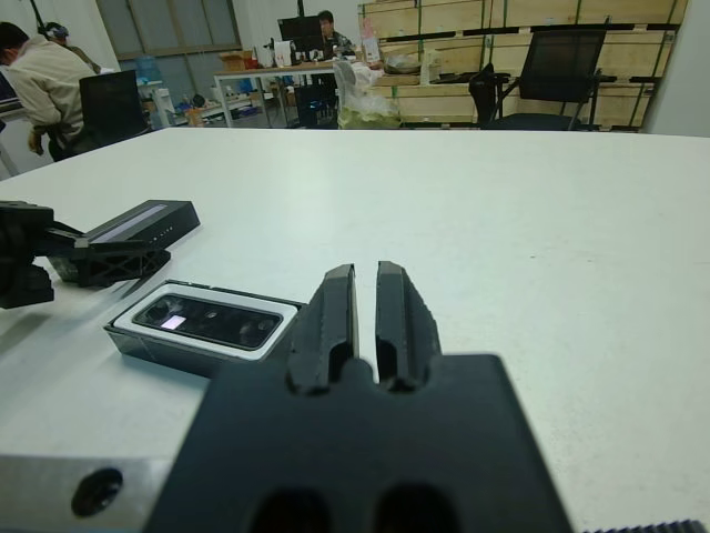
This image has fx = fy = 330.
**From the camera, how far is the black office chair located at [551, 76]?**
Approximately 1.87 m

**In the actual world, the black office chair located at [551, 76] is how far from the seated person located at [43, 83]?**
Approximately 2.74 m

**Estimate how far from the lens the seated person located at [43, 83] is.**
Approximately 1.61 m

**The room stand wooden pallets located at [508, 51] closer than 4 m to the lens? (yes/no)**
Yes

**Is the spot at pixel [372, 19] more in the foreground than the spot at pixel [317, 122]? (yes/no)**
Yes

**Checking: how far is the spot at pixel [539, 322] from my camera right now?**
Approximately 0.19 m

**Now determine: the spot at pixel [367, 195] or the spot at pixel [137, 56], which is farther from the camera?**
The spot at pixel [137, 56]

